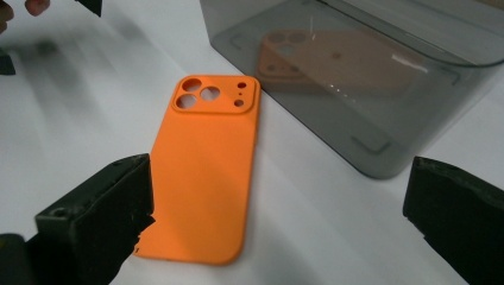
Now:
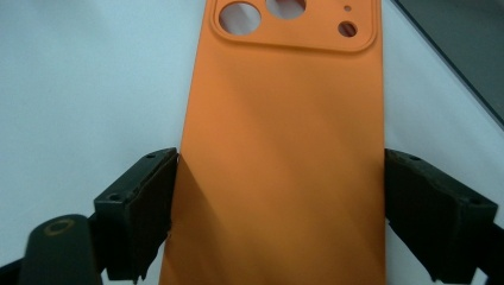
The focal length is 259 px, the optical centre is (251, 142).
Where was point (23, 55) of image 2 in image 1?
[64, 139]
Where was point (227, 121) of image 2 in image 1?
[166, 153]
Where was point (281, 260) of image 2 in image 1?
[190, 215]
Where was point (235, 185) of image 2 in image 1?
[169, 182]
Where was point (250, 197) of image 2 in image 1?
[176, 187]
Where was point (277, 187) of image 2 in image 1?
[190, 180]
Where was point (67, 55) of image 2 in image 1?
[87, 136]
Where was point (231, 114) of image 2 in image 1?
[168, 149]
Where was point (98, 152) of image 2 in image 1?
hidden
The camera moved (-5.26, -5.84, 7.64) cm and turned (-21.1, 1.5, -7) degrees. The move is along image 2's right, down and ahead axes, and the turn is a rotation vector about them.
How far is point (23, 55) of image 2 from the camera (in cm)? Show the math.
Match in image 1: (64, 139)
Lens distortion: small
Corrected for the turn = (64, 139) rotated by (21.1, -1.5, 7) degrees = (43, 11)
Parallax in y = 11 - 55 = -44 px
Pixels from centre = 11 - 142 = -131 px
Depth = (focal length * move down - pixels from centre * move ahead) / parallax = (259 * (-5.84) - (-131) * 7.64) / (-44) = (-1512.56 - (-1000.84)) / (-44) = -511.72 / (-44) = 11.6 cm
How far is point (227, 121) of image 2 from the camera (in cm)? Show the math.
Match in image 1: (166, 153)
Lens distortion: small
Corrected for the turn = (166, 153) rotated by (21.1, -1.5, 7) degrees = (158, 42)
Parallax in y = 42 - 121 = -79 px
Pixels from centre = 42 - 142 = -100 px
Depth = (focal length * move down - pixels from centre * move ahead) / parallax = (259 * (-5.84) - (-100) * 7.64) / (-79) = (-1512.56 - (-764)) / (-79) = -748.56 / (-79) = 9.5 cm
